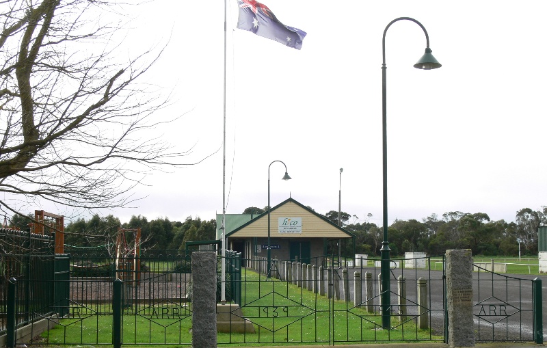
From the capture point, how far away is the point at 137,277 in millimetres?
16641

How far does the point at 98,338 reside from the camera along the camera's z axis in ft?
41.1

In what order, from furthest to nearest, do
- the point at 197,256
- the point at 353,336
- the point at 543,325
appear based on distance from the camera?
1. the point at 543,325
2. the point at 353,336
3. the point at 197,256

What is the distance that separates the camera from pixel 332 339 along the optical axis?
1160 cm

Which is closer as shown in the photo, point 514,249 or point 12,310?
point 12,310

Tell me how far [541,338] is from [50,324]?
33.2 feet

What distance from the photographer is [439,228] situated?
230 feet

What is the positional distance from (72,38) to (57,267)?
28.5 feet

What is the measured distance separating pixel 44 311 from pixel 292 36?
872 cm

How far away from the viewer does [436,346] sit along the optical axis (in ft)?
36.0

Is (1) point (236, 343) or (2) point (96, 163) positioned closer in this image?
(2) point (96, 163)

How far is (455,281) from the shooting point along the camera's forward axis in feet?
35.4

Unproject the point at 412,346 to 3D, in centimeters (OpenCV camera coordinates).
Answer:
(238, 295, 1093)

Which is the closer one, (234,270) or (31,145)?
(31,145)

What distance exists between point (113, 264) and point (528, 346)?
11727mm

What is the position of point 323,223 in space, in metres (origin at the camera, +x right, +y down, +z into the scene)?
(4.00, 3.92, 50.84)

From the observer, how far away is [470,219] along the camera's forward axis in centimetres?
6425

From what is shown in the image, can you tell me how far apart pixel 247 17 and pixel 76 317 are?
8164 millimetres

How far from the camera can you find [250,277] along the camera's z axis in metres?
31.8

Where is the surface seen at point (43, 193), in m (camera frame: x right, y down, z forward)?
(-2.92, 0.25, 8.12)

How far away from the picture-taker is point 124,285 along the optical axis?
17.0 meters

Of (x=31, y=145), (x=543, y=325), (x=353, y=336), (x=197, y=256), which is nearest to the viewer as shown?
(x=31, y=145)

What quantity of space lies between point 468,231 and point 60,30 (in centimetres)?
5755
